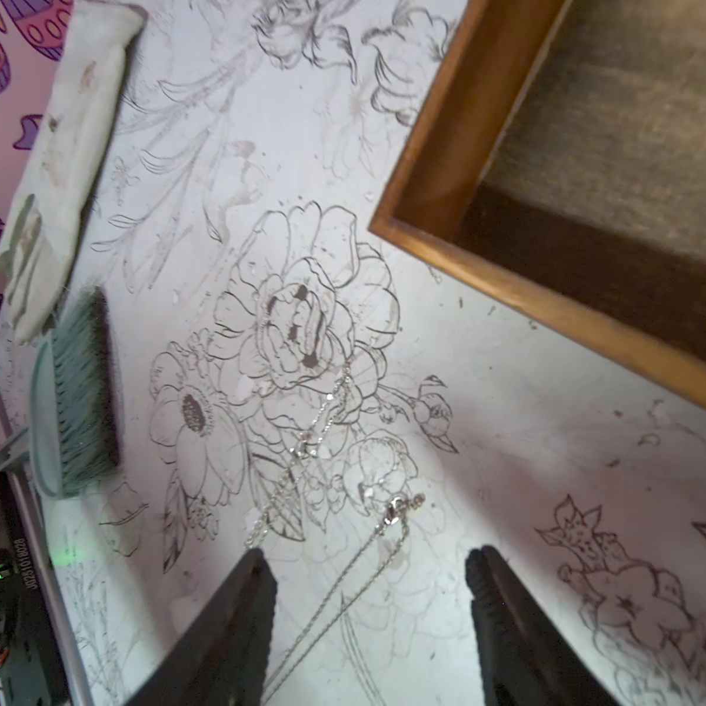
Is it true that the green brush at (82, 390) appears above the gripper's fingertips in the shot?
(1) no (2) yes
2
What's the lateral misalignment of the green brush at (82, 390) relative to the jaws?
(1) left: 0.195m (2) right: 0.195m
1
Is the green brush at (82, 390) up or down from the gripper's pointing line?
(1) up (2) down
2
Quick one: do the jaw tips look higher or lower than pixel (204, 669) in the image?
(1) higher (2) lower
1
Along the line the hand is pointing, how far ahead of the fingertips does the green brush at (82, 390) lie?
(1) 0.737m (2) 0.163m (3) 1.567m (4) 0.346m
2
